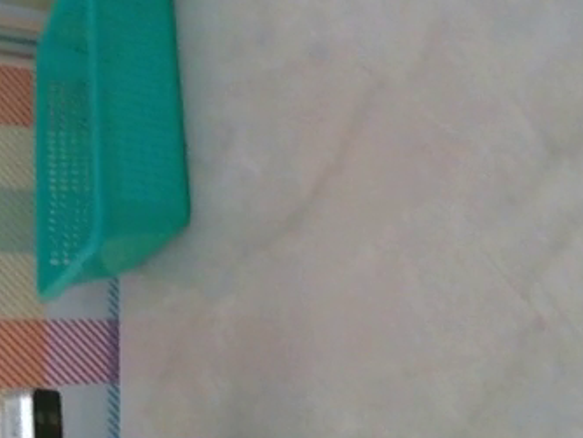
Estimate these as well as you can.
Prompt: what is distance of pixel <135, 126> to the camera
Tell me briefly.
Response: The distance from the camera to pixel <135, 126> is 0.647 m.

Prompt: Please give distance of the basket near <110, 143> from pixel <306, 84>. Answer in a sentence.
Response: A straight line from the basket near <110, 143> to pixel <306, 84> would be 0.207 m long.

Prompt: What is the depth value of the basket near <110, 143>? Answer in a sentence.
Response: The photo places the basket near <110, 143> at a depth of 0.618 m.

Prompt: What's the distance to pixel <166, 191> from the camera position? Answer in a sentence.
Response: The estimated depth of pixel <166, 191> from the camera is 0.659 m.

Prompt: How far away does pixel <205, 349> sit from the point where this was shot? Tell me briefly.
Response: Measured from the camera, pixel <205, 349> is 0.638 m away.

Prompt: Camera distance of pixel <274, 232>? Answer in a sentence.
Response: In this image, the depth of pixel <274, 232> is roughly 0.540 m.

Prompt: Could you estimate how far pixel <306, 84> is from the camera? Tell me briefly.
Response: The z-distance from the camera to pixel <306, 84> is 0.514 m.

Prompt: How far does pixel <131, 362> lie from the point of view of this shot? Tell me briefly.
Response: The depth of pixel <131, 362> is 0.803 m.

